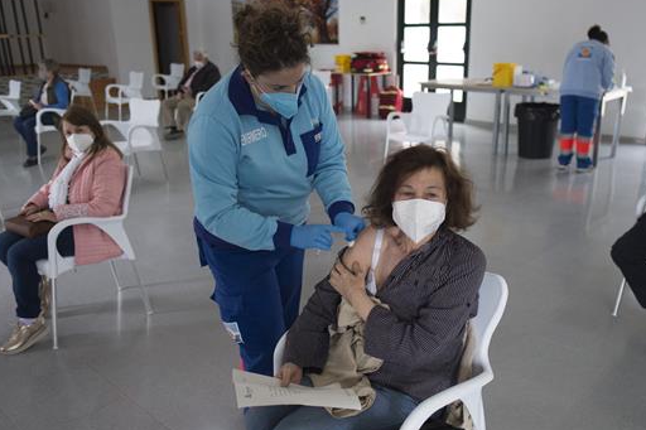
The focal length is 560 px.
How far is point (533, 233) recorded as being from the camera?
3.99 m

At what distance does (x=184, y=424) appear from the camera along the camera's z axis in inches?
84.3

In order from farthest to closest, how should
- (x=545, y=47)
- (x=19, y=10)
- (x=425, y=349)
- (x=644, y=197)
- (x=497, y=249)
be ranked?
(x=19, y=10), (x=545, y=47), (x=497, y=249), (x=644, y=197), (x=425, y=349)

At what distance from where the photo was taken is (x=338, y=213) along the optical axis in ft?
5.82

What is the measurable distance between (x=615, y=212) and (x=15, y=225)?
4.14m

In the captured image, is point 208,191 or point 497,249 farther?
point 497,249

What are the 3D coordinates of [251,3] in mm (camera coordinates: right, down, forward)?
(-194, -576, 1542)

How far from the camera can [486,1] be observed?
312 inches

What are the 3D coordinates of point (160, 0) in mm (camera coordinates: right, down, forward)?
(-3322, -4393, 11640)

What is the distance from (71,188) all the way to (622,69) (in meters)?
6.56

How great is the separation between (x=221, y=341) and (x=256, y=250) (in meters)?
1.22

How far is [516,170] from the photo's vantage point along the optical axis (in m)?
5.80

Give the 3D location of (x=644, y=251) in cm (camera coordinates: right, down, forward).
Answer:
(154, 18, 270)

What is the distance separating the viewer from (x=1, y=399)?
233 centimetres

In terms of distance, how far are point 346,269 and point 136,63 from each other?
11.0 metres

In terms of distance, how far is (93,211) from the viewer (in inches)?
104

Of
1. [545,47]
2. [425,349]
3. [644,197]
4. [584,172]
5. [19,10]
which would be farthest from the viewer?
[19,10]

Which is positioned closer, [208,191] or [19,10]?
[208,191]

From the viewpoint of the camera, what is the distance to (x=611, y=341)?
263 centimetres

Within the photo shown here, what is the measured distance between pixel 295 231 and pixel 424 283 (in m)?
0.40

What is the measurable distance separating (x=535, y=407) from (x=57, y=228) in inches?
84.6

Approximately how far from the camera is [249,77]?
1.56 m
